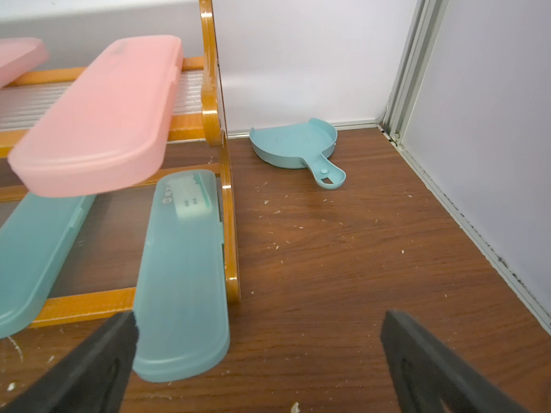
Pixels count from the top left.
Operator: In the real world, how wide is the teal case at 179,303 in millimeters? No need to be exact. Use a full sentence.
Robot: Side to side, the width of the teal case at 179,303 is about 77 millimetres.
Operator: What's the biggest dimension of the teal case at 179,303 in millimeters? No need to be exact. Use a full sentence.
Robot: The overall length of the teal case at 179,303 works out to 214 millimetres.
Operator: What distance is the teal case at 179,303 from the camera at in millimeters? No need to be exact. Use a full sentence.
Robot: Along the camera's viewing axis, the teal case at 179,303 is 215 millimetres out.
